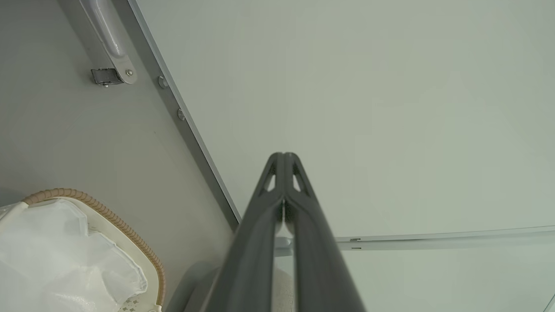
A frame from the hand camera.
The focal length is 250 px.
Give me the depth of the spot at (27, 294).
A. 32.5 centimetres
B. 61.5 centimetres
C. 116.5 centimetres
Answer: A. 32.5 centimetres
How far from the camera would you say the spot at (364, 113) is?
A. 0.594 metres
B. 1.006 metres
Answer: A. 0.594 metres
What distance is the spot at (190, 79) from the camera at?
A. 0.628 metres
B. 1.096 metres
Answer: A. 0.628 metres
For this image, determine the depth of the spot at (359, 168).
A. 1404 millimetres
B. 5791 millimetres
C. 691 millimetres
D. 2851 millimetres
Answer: C. 691 millimetres
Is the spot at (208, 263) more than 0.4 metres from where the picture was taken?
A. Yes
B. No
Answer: A. Yes
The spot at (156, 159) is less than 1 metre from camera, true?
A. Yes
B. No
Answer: A. Yes
